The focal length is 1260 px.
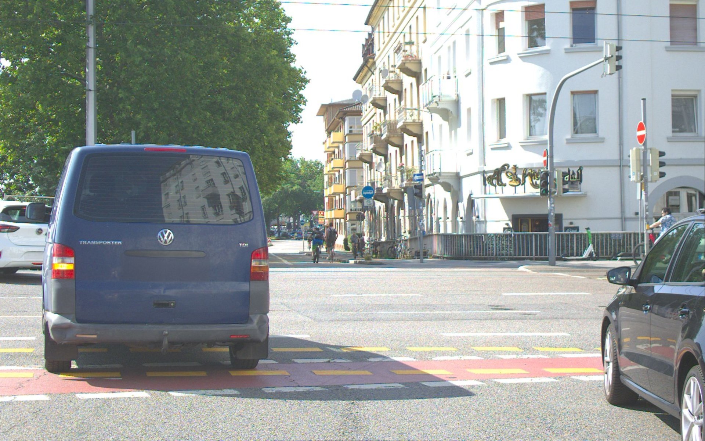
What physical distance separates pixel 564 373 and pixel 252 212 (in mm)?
3356

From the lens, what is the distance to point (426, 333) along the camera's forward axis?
14890 mm

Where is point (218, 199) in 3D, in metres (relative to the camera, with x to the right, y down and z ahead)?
(-1.05, -0.13, 10.04)

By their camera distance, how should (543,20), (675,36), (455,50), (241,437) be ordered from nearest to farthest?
(241,437) → (675,36) → (543,20) → (455,50)

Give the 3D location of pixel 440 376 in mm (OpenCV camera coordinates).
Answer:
(794, 1395, 11035)

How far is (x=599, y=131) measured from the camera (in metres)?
48.1

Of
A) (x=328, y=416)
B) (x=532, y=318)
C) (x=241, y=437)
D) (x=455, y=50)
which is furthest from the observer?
(x=455, y=50)

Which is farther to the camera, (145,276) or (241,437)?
(145,276)

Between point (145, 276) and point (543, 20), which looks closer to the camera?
point (145, 276)

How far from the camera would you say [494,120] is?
51.4 metres

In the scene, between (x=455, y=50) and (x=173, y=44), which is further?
(x=455, y=50)

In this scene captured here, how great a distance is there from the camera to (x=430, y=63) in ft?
231

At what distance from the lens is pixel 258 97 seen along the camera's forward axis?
47.7 meters

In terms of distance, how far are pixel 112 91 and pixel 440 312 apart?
30069 millimetres

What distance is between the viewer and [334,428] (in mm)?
8226

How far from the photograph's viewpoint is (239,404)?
9223 millimetres

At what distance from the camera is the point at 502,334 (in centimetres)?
1484

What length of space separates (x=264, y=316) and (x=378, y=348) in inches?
124

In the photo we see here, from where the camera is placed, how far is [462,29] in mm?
57981

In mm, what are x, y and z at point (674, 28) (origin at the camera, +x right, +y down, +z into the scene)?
(12318, -7058, 47736)

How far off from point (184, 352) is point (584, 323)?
25.8ft

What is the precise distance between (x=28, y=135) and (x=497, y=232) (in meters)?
17.2

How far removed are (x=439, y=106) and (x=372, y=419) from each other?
5174cm
